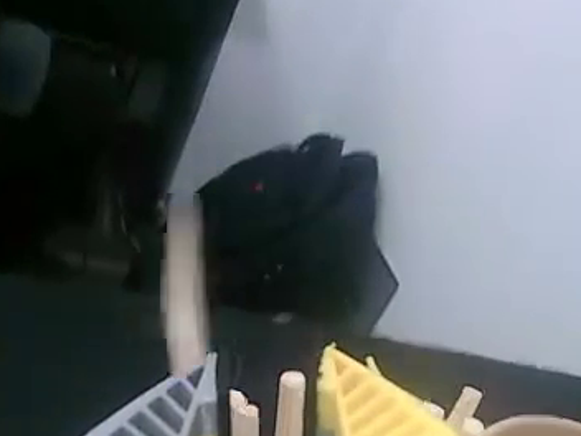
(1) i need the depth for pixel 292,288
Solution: 125.1 centimeters
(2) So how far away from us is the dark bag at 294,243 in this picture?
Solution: 123.9 centimeters
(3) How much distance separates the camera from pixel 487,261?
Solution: 99.3 centimeters
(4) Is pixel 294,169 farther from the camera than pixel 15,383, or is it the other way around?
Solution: Pixel 294,169
